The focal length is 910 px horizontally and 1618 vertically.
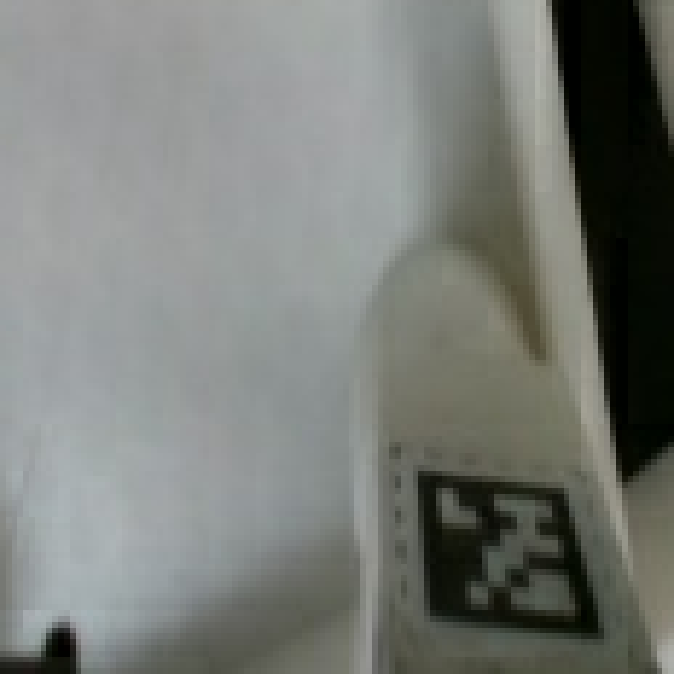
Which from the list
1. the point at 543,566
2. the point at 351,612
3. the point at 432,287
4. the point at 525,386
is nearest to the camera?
the point at 543,566

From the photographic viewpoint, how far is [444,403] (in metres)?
0.132

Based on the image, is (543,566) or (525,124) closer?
(543,566)

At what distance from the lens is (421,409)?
0.430ft

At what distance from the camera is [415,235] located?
0.540 feet

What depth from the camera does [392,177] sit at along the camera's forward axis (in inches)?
6.39

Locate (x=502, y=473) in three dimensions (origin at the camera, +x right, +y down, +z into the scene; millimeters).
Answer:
(22, 10, 122)

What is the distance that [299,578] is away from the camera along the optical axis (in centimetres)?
17.9

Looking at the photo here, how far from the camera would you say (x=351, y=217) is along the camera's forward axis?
0.164 metres

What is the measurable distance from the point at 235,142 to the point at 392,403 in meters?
0.047

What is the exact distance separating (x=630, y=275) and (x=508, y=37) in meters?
0.037

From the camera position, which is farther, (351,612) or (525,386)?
(351,612)

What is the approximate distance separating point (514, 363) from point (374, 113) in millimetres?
37

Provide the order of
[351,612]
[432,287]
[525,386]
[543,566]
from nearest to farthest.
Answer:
[543,566] → [525,386] → [432,287] → [351,612]

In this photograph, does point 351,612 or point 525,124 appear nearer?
point 525,124

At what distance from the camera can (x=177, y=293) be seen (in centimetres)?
16.8

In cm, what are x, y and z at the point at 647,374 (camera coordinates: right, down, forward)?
(5.9, 0.4, 17.2)

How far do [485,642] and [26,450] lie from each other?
0.341 feet

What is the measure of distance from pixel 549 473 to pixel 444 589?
24 mm

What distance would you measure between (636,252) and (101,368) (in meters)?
0.099

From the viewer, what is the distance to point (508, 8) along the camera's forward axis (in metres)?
0.152

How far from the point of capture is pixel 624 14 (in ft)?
0.517

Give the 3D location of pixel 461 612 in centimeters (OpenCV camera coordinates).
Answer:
(1.4, 1.7, 10.3)
